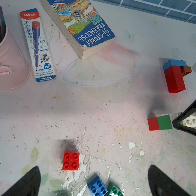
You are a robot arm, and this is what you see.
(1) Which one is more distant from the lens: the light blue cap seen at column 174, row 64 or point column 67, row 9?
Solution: light blue cap seen at column 174, row 64
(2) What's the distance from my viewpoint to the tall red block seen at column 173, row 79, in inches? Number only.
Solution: 14.2
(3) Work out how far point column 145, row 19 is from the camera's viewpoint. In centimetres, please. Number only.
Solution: 44.8
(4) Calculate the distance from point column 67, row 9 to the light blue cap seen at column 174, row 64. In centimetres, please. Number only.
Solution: 36.5
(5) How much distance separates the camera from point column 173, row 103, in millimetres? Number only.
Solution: 370
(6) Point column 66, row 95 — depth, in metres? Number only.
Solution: 0.285
